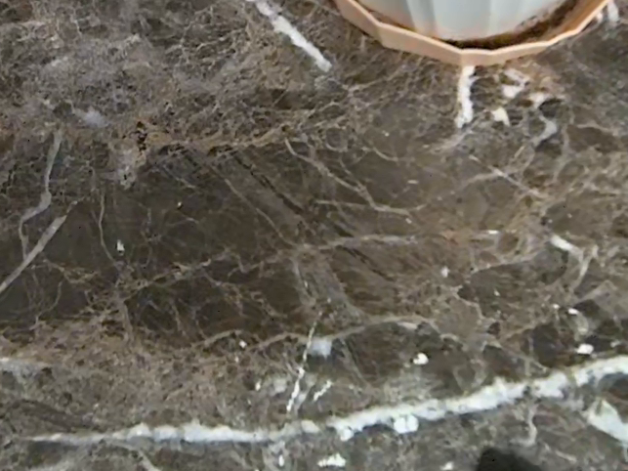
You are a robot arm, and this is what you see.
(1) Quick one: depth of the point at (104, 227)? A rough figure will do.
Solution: around 0.25 m
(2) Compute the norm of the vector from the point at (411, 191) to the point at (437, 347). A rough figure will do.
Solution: around 0.05 m
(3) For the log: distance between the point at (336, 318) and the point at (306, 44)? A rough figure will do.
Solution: around 0.10 m
